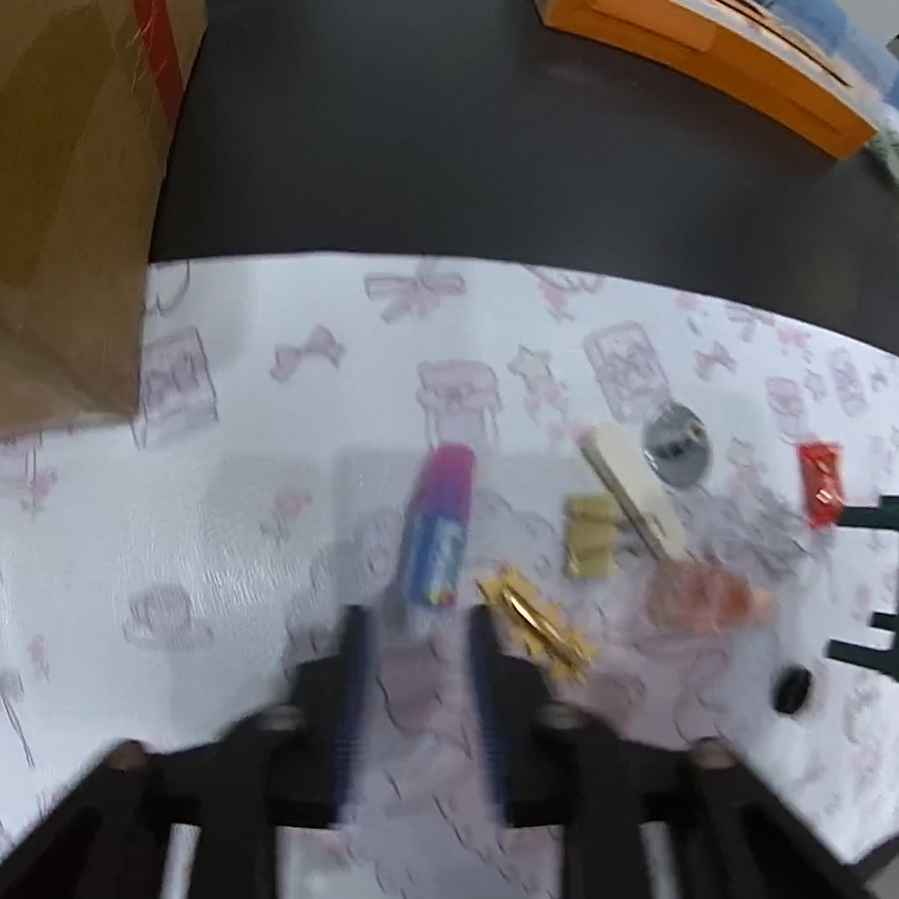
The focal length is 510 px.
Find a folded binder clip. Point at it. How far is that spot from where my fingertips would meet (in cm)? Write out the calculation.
Where the fingertips would meet: at (415, 620), depth ≈ 13.1 cm
Folded binder clip: at (592, 536), depth ≈ 18.9 cm
Ahead = object depth − fingertip depth = 18.9 − 13.1 = 5.8 cm
Right of the fingertips ≈ 6.8 cm
Down from the fingertips ≈ -1.6 cm
Distance = √(ahead² + right² + down²) = √(5.8² + 6.8² + (-1.6)²) = 9.1 cm
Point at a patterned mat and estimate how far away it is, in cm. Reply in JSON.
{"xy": [93, 521], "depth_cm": 16.8}
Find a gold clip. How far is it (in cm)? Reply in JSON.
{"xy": [536, 617], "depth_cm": 18.4}
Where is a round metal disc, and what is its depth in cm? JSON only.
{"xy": [677, 443], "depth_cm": 20.1}
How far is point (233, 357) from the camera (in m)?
0.184
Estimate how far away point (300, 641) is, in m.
0.174
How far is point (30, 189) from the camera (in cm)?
8.3
